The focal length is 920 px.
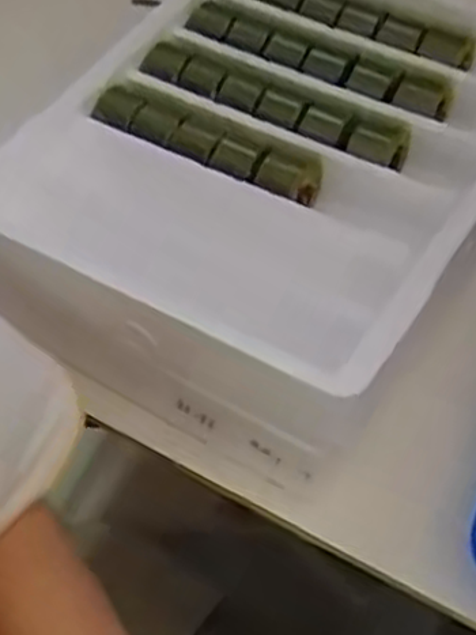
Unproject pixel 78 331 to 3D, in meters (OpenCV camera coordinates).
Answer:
(-0.090, 0.008, 0.518)

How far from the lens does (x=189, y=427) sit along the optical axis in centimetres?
51.8

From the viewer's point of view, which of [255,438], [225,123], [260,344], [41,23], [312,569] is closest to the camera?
[260,344]

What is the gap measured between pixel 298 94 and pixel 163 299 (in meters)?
0.196

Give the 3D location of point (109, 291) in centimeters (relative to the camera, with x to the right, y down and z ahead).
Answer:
(-6.5, -1.3, 46.4)

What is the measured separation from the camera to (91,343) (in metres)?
0.517

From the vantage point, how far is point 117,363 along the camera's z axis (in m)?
0.516

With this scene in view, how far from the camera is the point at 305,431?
452 mm

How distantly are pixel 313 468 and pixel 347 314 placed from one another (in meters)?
0.079

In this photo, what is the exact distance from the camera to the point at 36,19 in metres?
0.825

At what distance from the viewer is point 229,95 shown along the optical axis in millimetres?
580

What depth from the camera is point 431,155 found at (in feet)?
1.943

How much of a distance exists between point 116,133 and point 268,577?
554mm

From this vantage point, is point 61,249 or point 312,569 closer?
point 61,249

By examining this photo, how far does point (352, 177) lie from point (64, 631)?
11.56 inches

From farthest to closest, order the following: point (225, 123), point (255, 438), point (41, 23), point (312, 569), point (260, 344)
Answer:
point (312, 569) → point (41, 23) → point (225, 123) → point (255, 438) → point (260, 344)

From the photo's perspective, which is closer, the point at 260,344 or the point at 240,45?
the point at 260,344

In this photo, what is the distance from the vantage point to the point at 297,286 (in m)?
0.480

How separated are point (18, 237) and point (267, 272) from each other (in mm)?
132

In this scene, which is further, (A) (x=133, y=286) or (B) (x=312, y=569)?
(B) (x=312, y=569)

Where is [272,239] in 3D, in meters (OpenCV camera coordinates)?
(0.017, -0.040, 0.501)

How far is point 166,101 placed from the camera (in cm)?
57.8

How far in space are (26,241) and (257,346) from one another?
0.140m
